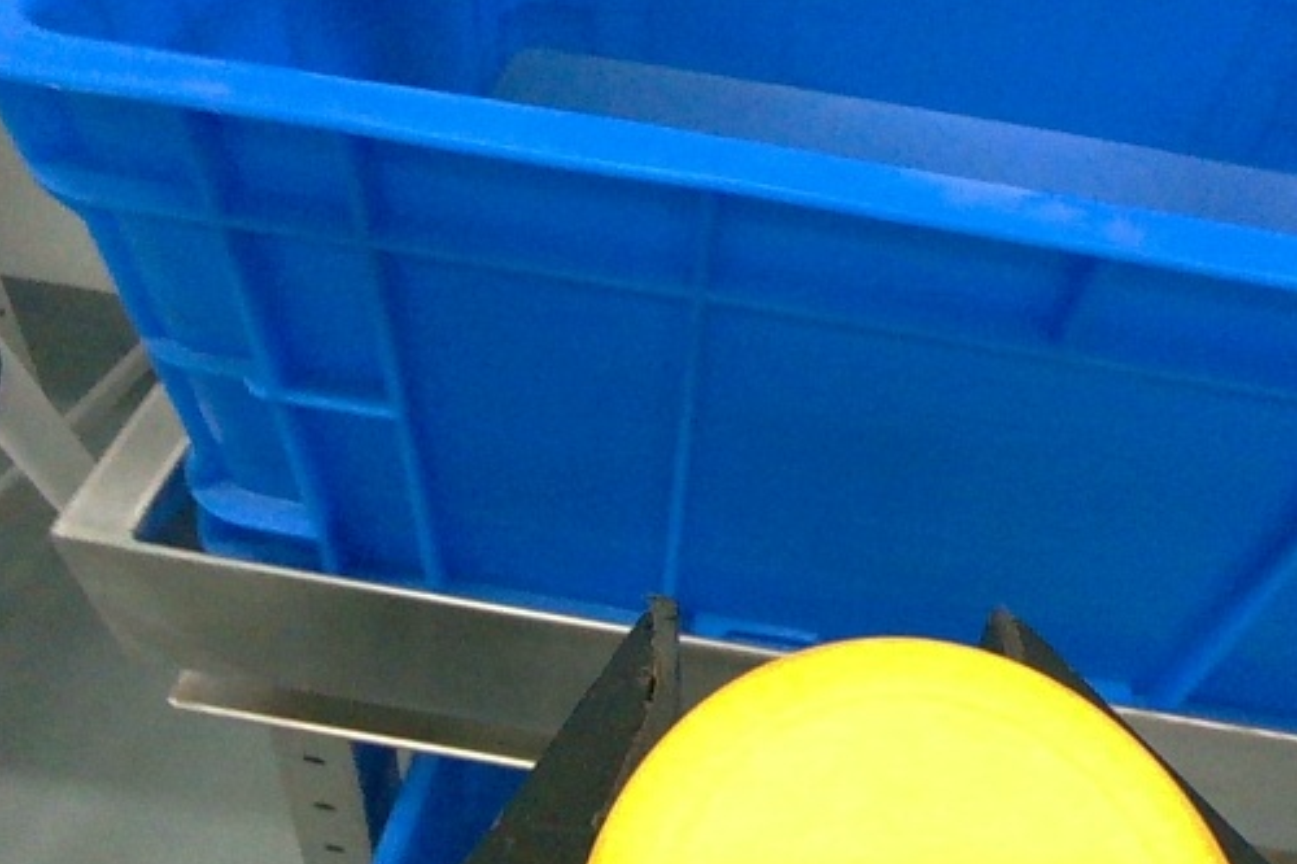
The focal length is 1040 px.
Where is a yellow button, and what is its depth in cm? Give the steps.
Position in the image: (891, 826)
Endpoints: (605, 823), (1202, 823)
Apparent size = 1202 - 605 = 597 px
True size ≈ 3.7 cm
Depth = focal length · true size / apparent size = 1040 · 3.7 / 597 = 6.4 cm
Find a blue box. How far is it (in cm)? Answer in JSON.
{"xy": [488, 346], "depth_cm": 21.6}
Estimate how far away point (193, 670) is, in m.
0.296
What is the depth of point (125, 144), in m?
0.189
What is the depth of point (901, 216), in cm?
17.2
